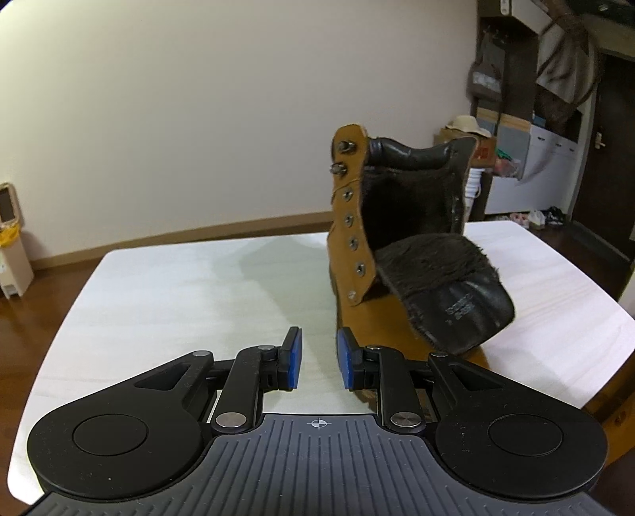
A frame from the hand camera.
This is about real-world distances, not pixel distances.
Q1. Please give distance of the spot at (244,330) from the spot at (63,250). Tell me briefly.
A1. Looks like 2.08 m.

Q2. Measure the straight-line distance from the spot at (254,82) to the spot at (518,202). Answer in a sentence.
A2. They're about 2.36 m apart.

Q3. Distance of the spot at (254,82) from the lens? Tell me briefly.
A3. Approximately 1.46 m.

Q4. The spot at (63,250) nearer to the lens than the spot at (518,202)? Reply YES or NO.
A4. YES

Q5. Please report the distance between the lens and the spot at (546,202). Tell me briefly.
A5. Estimated at 2.33 m.

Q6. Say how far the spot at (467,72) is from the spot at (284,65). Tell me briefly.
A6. Looks like 1.49 m.

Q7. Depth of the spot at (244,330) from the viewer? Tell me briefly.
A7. Maybe 0.30 m.

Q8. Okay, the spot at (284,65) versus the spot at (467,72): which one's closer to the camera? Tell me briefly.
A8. The spot at (284,65).

